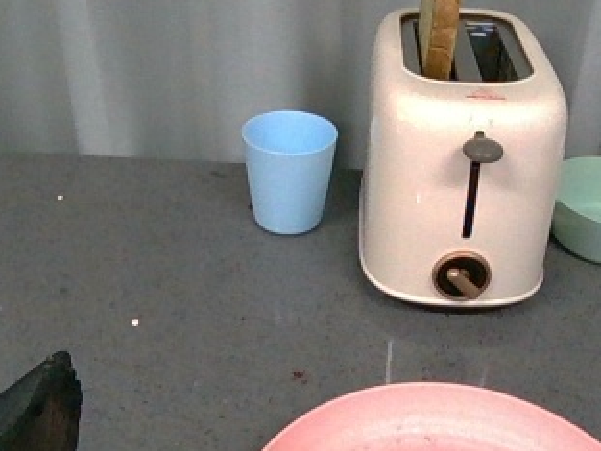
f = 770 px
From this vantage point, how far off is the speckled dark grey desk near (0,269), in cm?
I'd estimate 59.5 cm.

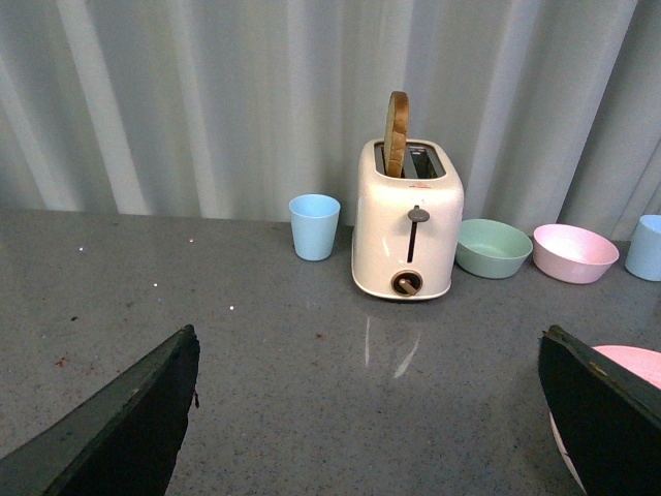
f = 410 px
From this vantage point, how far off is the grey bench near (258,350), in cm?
I'd estimate 47.8 cm.

